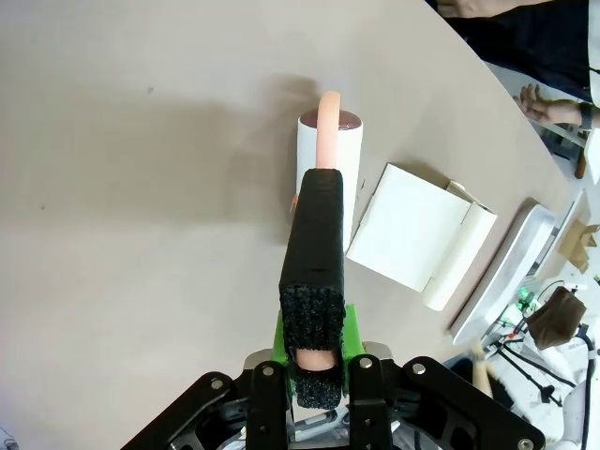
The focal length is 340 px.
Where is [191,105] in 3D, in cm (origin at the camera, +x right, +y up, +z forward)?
(-6.9, 8.1, 18.2)

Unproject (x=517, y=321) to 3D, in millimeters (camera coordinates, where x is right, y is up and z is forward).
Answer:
(1330, -498, 1828)

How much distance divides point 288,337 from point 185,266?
0.161 metres

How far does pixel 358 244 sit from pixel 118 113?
242 millimetres

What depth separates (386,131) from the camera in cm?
27.6

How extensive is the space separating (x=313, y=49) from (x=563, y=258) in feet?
8.496

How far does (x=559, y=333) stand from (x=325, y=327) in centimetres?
84.6

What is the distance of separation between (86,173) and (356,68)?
0.645 feet

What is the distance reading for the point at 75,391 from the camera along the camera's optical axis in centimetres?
24.5

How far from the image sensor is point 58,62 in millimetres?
124

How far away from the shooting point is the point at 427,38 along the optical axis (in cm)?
24.0

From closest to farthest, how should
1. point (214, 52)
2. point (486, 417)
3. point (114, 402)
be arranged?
point (486, 417), point (214, 52), point (114, 402)

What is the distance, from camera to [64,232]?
17.7 cm

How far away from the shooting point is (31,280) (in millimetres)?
176

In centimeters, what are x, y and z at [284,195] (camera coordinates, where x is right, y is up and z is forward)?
(-1.8, 3.6, 25.8)

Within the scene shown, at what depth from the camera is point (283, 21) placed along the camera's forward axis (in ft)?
0.585

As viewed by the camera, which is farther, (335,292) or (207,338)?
(207,338)

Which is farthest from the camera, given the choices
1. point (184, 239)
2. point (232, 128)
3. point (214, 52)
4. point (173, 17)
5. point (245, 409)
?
point (184, 239)

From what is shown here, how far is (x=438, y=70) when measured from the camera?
0.266 meters

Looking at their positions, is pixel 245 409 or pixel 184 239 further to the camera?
pixel 184 239

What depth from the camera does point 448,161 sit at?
1.150ft

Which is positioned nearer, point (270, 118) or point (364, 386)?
point (364, 386)

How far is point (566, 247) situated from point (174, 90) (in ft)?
8.194
